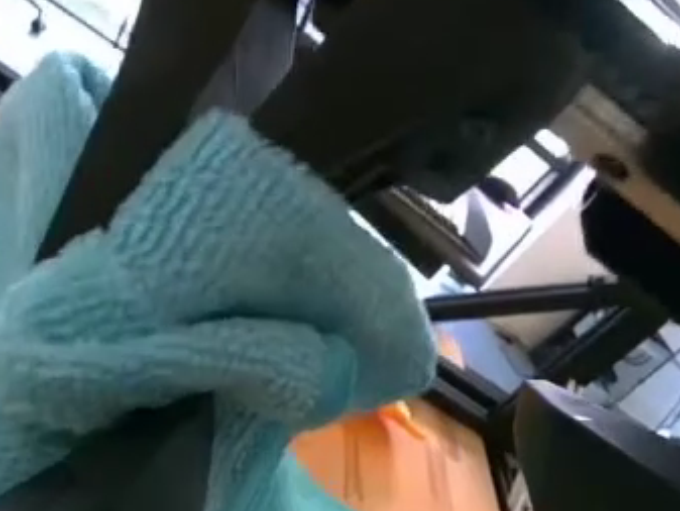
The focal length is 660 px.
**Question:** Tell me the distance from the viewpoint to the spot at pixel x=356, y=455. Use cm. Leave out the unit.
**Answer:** 52.8

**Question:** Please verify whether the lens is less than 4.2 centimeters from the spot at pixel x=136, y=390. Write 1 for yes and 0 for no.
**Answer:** 0

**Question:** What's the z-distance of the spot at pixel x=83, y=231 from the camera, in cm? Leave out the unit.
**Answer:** 9.7

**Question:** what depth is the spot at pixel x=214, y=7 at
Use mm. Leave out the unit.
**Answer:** 95

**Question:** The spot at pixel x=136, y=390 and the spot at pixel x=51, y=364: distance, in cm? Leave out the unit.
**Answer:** 1.2

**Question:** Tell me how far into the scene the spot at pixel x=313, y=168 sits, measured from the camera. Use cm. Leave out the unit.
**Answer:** 9.5

